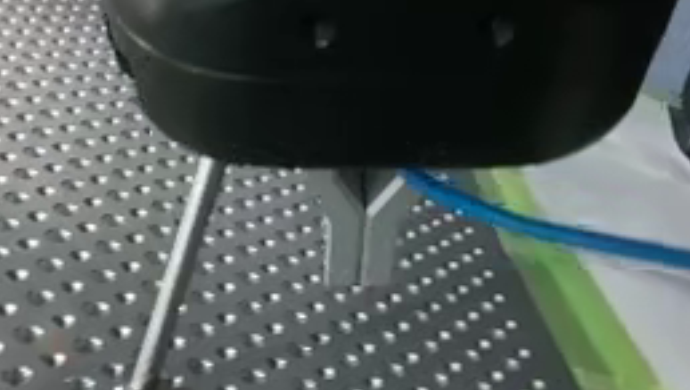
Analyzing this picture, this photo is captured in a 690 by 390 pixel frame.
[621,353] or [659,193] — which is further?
[659,193]

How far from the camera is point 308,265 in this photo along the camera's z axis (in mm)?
370

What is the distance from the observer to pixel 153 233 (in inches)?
13.88

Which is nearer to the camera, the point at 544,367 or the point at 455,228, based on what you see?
the point at 544,367

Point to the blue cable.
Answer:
(629, 255)

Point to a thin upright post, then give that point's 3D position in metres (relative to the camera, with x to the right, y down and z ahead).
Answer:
[175, 287], at (-0.051, 0.028, 0.241)

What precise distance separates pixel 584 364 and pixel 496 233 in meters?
0.105

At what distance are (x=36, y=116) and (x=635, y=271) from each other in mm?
350

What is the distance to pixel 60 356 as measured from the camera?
0.269 meters

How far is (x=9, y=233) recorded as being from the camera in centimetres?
31.2

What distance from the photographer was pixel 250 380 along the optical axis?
29.7 centimetres

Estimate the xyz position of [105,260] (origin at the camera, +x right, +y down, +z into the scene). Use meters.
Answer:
(-0.096, 0.026, 0.320)

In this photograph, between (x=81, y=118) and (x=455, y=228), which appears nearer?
(x=81, y=118)

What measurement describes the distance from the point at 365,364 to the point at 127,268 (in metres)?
0.104

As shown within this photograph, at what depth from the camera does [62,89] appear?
0.427m

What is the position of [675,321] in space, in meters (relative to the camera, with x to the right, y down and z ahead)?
(0.182, 0.070, 0.458)

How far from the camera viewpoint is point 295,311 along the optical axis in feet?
1.107

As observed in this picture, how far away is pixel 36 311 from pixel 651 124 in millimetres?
719

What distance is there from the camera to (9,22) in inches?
18.79
